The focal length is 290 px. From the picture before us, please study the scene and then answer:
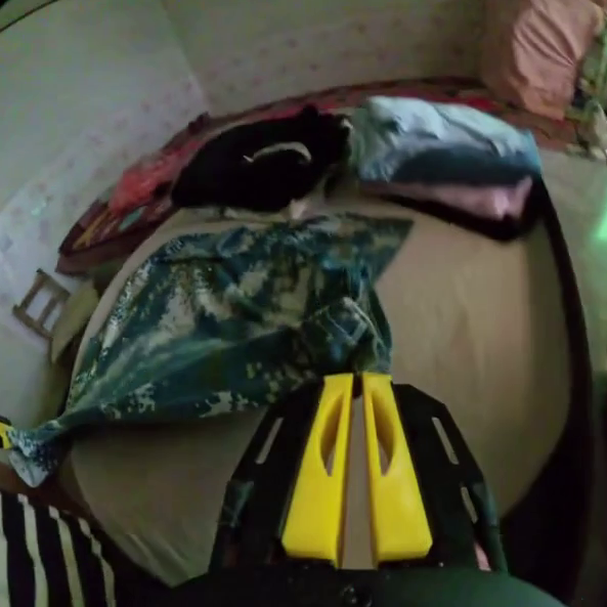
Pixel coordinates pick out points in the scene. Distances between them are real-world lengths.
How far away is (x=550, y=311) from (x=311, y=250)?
0.359 m

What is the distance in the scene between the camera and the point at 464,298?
12.69 inches

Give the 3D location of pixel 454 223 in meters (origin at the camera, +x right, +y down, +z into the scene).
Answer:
(0.229, -0.137, 0.411)

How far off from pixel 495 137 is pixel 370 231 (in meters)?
0.250

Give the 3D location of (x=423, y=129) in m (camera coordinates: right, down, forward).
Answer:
(0.158, -0.267, 0.370)

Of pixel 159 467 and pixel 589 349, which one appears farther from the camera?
pixel 159 467

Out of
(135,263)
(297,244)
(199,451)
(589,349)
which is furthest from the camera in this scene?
(135,263)

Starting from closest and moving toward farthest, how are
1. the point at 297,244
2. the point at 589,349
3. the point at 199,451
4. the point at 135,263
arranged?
the point at 589,349 → the point at 199,451 → the point at 297,244 → the point at 135,263

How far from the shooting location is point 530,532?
0.142 metres

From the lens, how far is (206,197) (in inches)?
23.94

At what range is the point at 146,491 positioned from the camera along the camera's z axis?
0.306 m

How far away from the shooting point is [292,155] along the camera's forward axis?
51.1cm

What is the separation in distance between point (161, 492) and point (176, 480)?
0.106 feet

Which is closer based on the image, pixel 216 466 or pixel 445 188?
pixel 216 466

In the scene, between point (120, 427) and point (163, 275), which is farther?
point (163, 275)

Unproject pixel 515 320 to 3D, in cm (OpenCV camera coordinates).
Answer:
(24.7, 0.8, 28.0)

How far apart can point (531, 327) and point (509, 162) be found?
257 millimetres

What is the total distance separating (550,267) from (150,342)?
2.111 ft

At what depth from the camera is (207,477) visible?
0.289 meters

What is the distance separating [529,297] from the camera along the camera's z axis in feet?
0.956

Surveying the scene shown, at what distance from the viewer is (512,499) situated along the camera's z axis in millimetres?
170

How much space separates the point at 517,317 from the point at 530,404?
0.111m

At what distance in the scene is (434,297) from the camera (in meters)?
0.338
